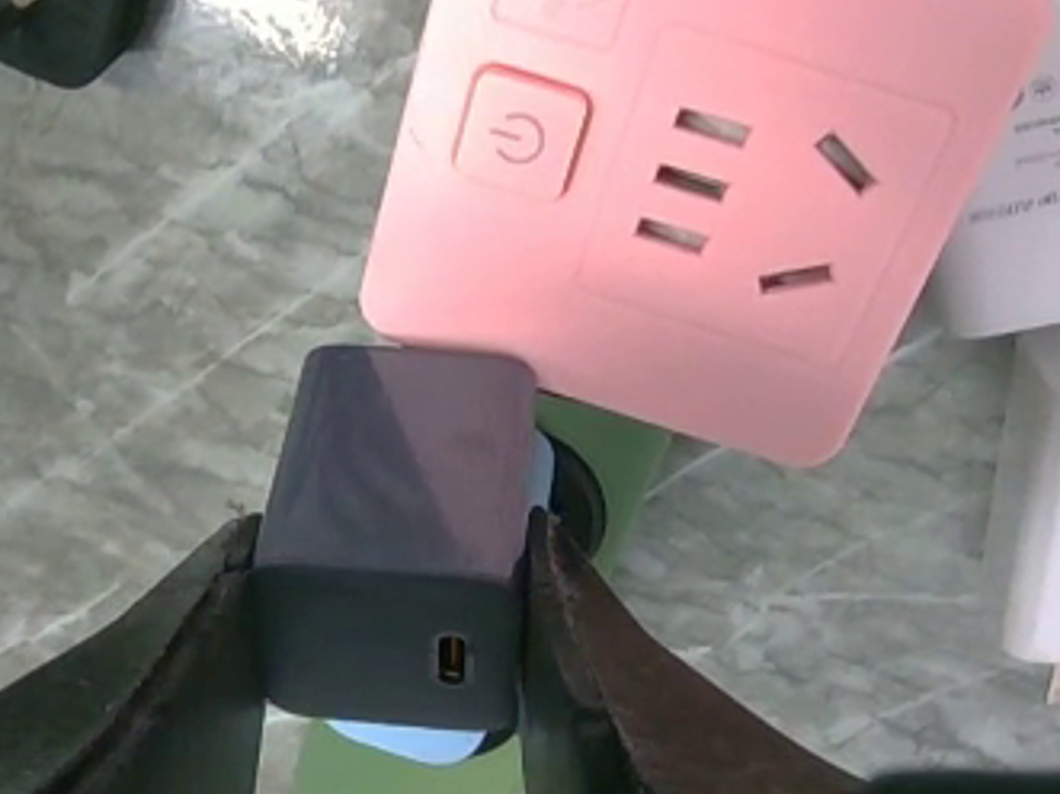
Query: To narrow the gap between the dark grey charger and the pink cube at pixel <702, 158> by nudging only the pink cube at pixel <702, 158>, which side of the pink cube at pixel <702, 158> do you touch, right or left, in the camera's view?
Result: right
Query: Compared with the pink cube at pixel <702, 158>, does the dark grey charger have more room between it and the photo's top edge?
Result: yes
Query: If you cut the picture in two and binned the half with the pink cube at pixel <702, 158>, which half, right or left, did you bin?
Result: right
